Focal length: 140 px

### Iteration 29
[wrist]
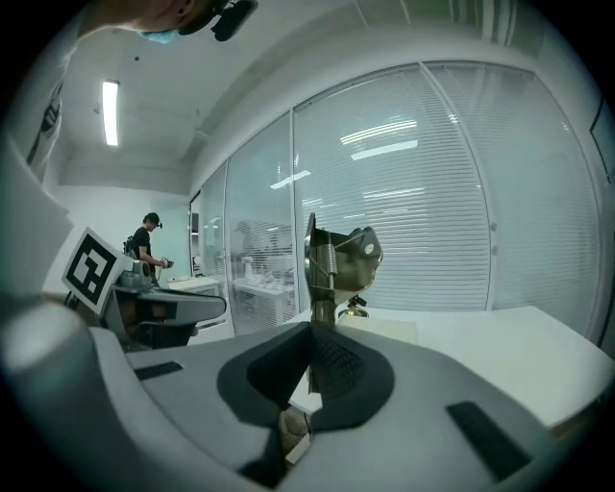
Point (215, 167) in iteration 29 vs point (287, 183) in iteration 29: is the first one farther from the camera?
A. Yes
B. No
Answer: A. Yes
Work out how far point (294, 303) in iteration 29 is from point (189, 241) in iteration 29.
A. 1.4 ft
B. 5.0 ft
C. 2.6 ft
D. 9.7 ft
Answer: D. 9.7 ft

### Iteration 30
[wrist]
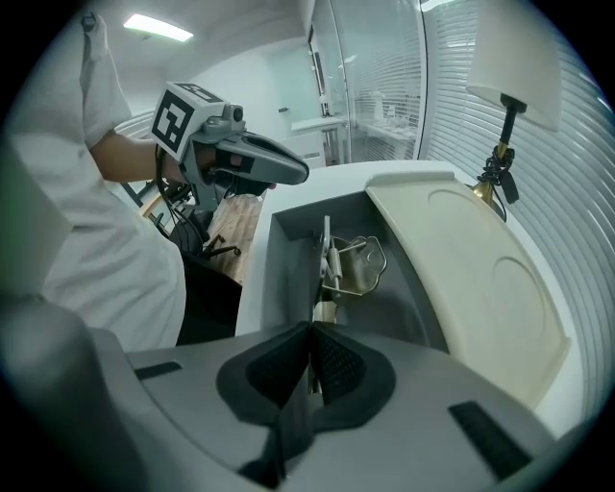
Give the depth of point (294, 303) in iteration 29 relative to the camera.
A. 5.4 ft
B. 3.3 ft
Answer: B. 3.3 ft
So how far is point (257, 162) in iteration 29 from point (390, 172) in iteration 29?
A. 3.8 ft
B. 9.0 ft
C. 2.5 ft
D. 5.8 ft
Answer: A. 3.8 ft
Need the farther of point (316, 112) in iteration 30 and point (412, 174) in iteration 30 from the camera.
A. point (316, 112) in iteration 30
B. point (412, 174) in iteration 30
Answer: A. point (316, 112) in iteration 30
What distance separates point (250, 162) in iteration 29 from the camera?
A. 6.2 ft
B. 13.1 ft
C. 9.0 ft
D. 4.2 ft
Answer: D. 4.2 ft
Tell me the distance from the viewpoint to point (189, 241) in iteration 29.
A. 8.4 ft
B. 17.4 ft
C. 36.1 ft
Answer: A. 8.4 ft
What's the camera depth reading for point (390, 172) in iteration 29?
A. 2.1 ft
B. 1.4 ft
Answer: A. 2.1 ft
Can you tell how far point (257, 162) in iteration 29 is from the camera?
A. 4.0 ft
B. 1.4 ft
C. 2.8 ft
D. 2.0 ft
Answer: A. 4.0 ft
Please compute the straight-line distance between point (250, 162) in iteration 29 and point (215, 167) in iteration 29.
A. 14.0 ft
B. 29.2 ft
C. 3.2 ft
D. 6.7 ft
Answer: C. 3.2 ft
